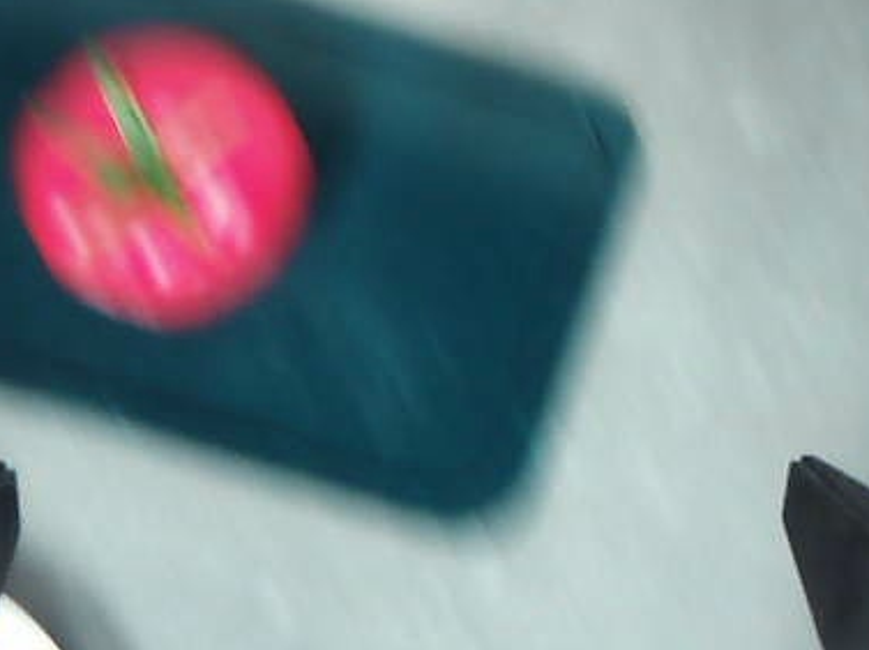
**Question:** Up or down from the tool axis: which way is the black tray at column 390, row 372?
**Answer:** down

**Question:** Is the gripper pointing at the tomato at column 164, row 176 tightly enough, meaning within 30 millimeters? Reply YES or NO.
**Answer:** NO

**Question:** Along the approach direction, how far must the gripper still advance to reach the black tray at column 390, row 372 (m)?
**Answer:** 0.204 meters

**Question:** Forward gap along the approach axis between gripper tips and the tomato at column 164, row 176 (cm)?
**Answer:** 16.4 centimeters

